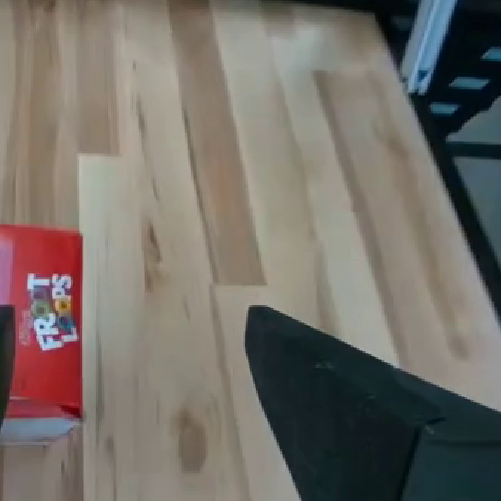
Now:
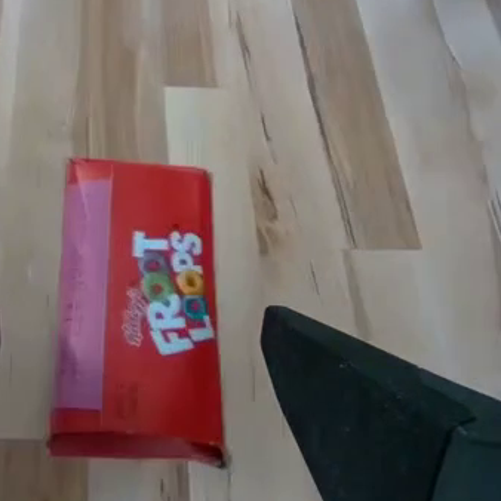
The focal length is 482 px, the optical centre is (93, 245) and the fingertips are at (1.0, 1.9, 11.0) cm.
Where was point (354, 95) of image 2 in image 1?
[224, 167]
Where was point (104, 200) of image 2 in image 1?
[9, 254]
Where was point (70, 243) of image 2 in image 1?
out of view
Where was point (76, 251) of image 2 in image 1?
out of view
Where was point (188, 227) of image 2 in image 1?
[64, 271]
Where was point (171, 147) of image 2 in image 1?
[80, 202]
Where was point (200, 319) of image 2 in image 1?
[69, 329]
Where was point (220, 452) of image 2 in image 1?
[79, 413]
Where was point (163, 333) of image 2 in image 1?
[44, 337]
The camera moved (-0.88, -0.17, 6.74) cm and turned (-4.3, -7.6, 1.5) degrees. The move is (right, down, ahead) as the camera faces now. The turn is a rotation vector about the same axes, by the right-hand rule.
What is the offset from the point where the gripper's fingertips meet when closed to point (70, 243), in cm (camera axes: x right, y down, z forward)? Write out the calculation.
Same point in image 1: out of view, so can't triangulate
Estimated depth ≈ 11.3 cm
Right of the camera = (x − centre x) × depth ÷ focal length = (70 − 93) × 11.3 ÷ 482 = -0.5 cm
Down from the camera = (y − centre y) × depth ÷ focal length = (243 − 245) × 11.3 ÷ 482 = 0.0 cm
From the fingertips = (right, down, depth) − fingertips = (-0.5, 0.0, 11.3) − (1.0, 1.9, 11.0) = (-1.5, -1.9, 0.3) cm
Between the fingers? maybe
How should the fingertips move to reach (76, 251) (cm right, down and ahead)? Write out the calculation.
Same point in image 1: out of view, so can't triangulate
Estimated depth ≈ 11.2 cm
Right of the camera = (x − centre x) × depth ÷ focal length = (76 − 93) × 11.2 ÷ 482 = -0.4 cm
Down from the camera = (y − centre y) × depth ÷ focal length = (251 − 245) × 11.2 ÷ 482 = 0.1 cm
From the fingertips = (right, down, depth) − fingertips = (-0.4, 0.1, 11.2) − (1.0, 1.9, 11.0) = (-1.4, -1.8, 0.2) cm
Between the fingers? maybe
